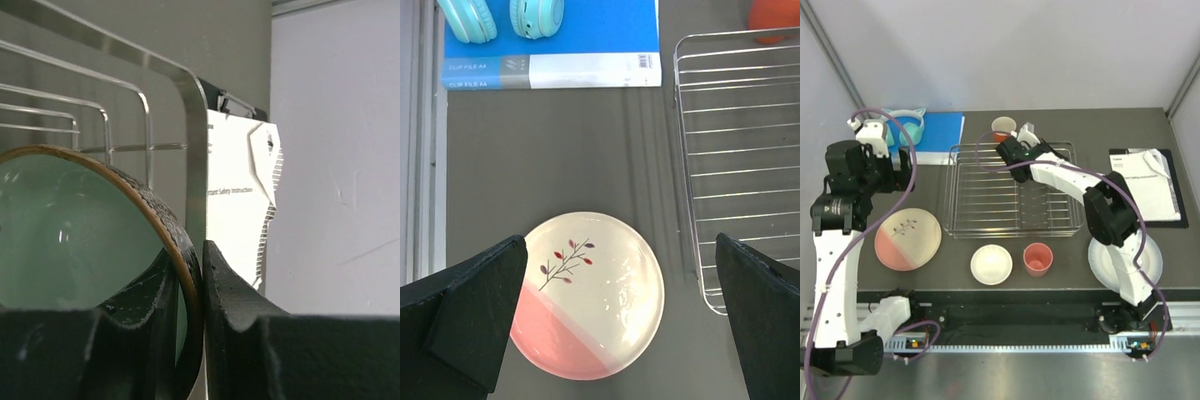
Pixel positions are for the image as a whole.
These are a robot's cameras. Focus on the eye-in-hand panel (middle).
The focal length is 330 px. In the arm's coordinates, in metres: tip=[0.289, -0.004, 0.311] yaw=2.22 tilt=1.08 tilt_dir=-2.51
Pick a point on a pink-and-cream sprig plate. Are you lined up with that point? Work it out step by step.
Pink-and-cream sprig plate: pixel (588, 304)
Where the gripper would land, going straight down: (618, 261)
Gap right in the picture ≈ -0.039 m
Gap up in the picture ≈ -0.056 m
Picture right, in the arm's axes = (cos(yaw), sin(yaw)) = (cos(2.22), sin(2.22)) = (-0.605, 0.797)
Picture up, in the arm's axes = (-sin(yaw), cos(yaw)) = (-0.797, -0.605)
Move = gap right × picture right + gap up × picture up = -0.039 × (-0.605, 0.797) + (-0.056) × (-0.797, -0.605) = (0.068, 0.003) m
New position = tip + move = (0.289, -0.004) + (0.068, 0.003) = (0.357, -0.001) m
Length of the move = √(0.068² + 0.003²) = 0.068 m
Lined up (within 0.02 m)? 0.068 ≥ 0.02, so no
